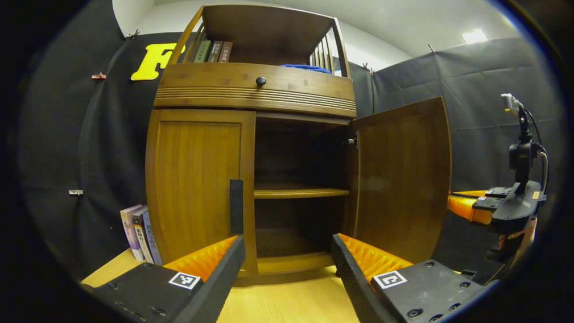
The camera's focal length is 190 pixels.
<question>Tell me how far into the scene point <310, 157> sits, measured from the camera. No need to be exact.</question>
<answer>around 35 inches</answer>
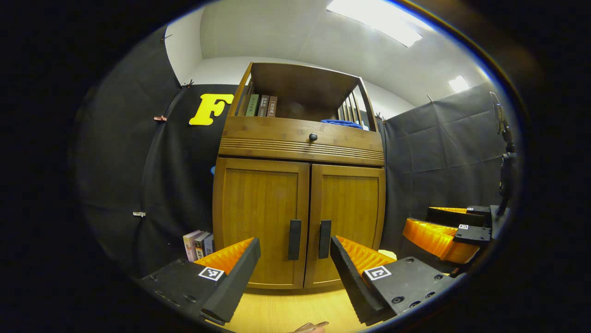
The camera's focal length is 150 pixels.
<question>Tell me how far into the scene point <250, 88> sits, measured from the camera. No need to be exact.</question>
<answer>around 28 inches</answer>
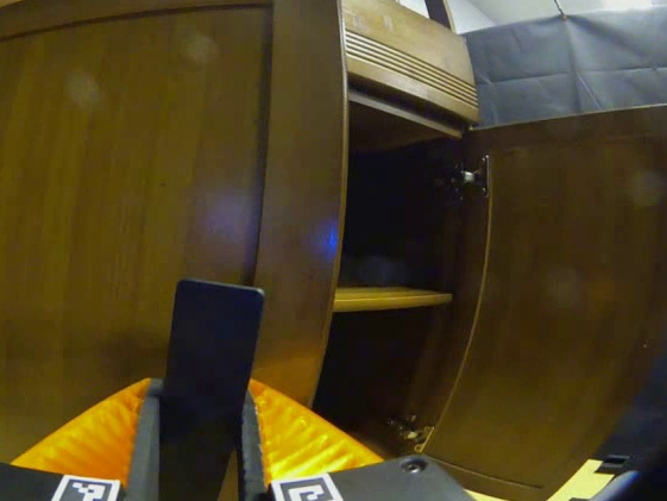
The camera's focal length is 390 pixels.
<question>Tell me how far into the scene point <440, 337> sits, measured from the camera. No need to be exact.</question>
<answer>around 20 inches</answer>
